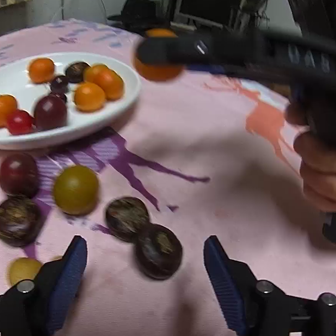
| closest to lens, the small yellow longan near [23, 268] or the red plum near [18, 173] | The small yellow longan. |
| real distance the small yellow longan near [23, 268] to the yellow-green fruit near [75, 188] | 69 mm. |
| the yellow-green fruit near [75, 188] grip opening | 38 mm. |
